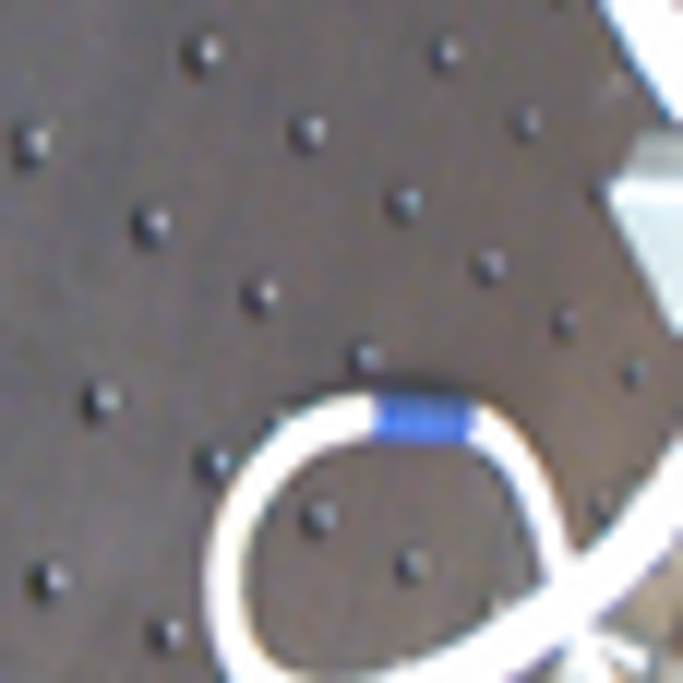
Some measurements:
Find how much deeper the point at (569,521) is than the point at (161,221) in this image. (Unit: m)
The point at (569,521) is 0.063 m farther back.
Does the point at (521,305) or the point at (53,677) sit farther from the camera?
The point at (521,305) is deeper.
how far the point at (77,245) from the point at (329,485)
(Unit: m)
roughly 0.063 m
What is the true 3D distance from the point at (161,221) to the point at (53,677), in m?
That's roughly 0.063 m.
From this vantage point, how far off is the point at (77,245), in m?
0.213 m, roughly.
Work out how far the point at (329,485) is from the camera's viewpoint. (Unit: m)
Looks like 0.246 m.
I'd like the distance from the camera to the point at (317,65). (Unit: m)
0.237 m or so.
